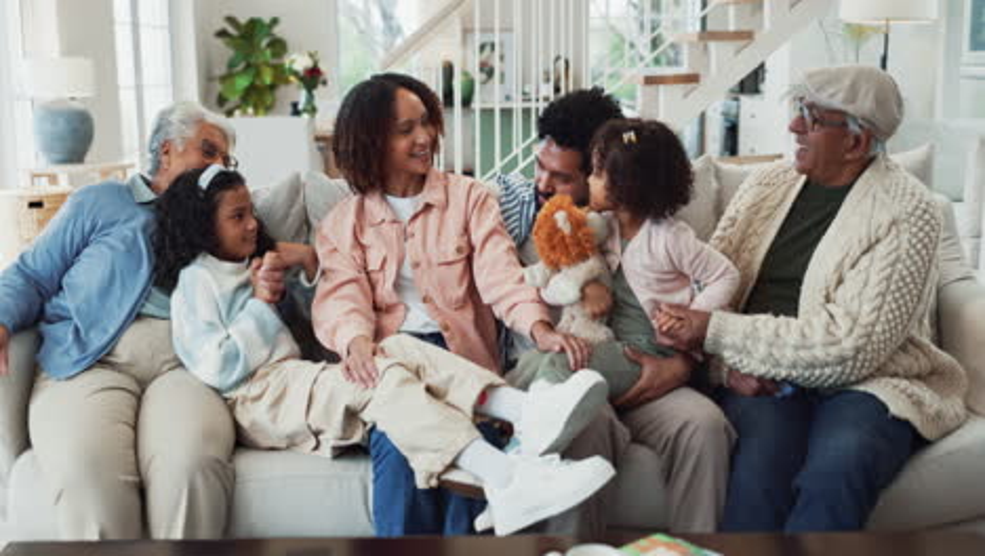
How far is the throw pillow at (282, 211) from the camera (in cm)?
293.2
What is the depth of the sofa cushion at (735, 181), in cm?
302.2
